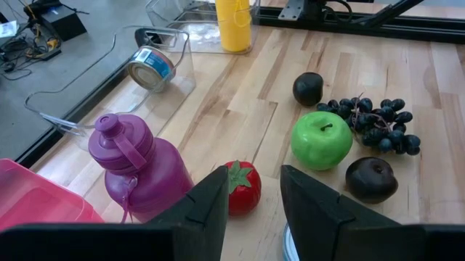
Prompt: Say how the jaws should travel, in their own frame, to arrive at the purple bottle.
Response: left 8.3 centimetres, down 4.8 centimetres and forward 7.6 centimetres

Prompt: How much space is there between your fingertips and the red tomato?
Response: 17.4 centimetres

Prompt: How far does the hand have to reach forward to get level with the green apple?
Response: 18.5 centimetres

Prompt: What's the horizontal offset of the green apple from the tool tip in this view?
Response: right 10.1 centimetres

